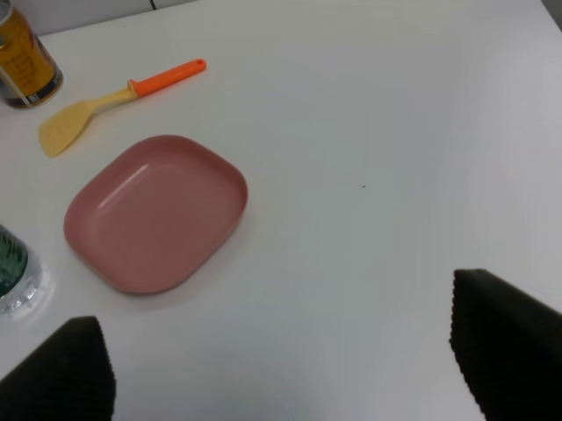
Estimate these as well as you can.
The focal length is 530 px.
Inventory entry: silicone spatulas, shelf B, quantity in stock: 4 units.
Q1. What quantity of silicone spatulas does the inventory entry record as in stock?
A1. The entry records 4 units in stock.

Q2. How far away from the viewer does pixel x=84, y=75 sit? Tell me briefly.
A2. Somewhere near 60.4 centimetres.

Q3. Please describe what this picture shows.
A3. A pale tabletop holds a reddish-pink dish, a spatula and two partly visible cylindrical items at the left, with dark gripper fingers in the lower corners.

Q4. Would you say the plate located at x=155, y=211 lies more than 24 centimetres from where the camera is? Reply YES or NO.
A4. YES.

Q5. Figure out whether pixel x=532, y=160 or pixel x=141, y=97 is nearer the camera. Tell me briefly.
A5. That would be pixel x=532, y=160.

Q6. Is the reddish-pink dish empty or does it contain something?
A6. The dish is empty.

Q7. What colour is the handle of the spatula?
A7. Bright orange.

